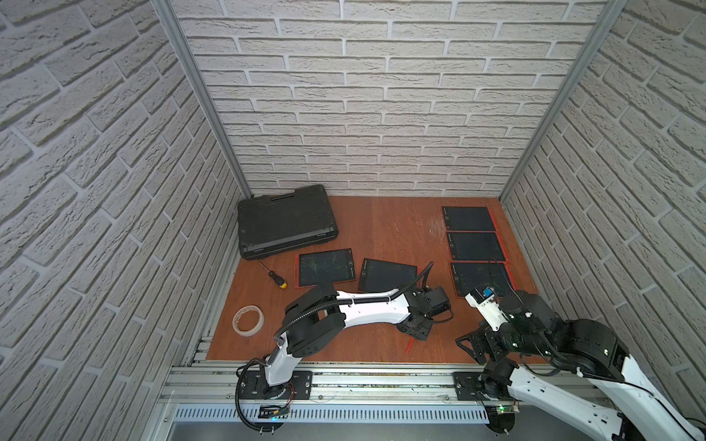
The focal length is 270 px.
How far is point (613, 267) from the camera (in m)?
0.71
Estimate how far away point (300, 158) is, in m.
1.11
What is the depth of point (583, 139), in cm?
81.4
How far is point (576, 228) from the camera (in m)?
0.84
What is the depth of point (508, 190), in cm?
120.4
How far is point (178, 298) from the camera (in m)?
0.80
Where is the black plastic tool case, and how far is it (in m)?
(304, 216), 1.078 m
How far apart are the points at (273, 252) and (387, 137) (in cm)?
62.1
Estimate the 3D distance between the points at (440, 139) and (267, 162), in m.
0.72
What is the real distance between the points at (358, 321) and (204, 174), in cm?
77.0
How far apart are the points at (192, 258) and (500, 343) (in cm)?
90.2
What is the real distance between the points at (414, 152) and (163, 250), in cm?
91.7
